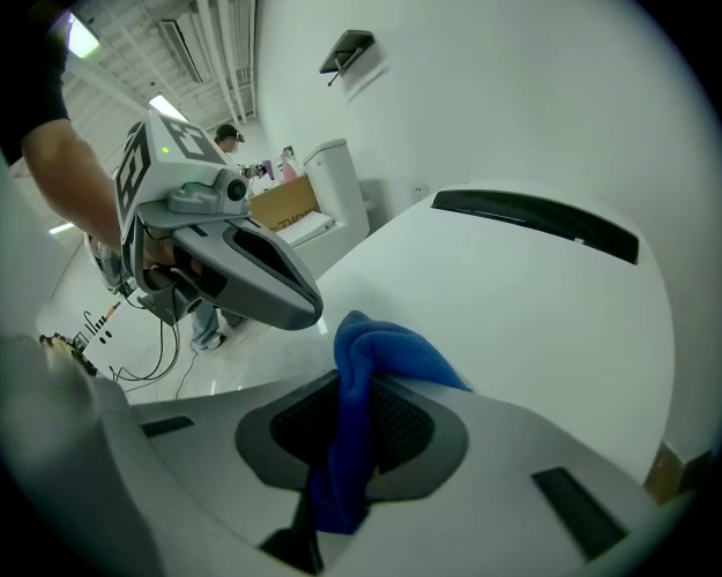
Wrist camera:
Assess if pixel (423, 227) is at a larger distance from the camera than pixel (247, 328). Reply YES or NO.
NO
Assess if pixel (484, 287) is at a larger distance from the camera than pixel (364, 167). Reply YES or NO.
NO
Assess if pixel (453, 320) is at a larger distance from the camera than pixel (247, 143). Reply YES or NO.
NO
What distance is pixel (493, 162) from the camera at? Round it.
around 0.31 meters
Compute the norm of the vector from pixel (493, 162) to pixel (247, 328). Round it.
around 1.40 meters
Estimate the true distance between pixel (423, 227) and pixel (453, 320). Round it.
around 0.16 meters
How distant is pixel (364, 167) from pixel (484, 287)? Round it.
around 0.90 meters
